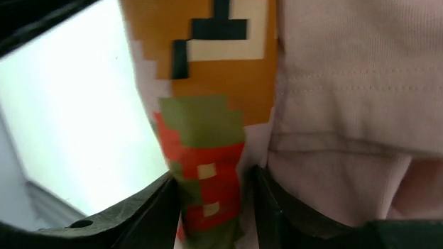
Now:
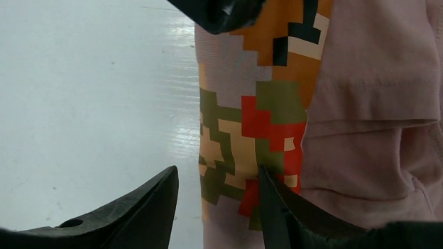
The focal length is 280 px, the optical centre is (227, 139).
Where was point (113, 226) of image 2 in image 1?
on the gripper
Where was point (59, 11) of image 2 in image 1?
hidden
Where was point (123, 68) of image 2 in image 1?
[126, 64]
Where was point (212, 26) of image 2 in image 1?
moved
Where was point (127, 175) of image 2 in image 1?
[145, 165]
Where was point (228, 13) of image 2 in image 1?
moved
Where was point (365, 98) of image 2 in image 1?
[355, 106]
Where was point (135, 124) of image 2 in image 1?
[143, 119]
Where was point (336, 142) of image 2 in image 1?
[323, 160]
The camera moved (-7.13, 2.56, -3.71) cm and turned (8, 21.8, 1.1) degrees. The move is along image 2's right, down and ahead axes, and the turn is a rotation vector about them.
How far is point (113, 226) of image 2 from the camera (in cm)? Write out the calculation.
Match in image 1: it moves with the camera, so can't triangulate
Depth by eye ≈ 7.3 cm
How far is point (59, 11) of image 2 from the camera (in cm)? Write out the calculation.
Match in image 1: hidden, so can't triangulate
Depth by eye ≈ 21.0 cm
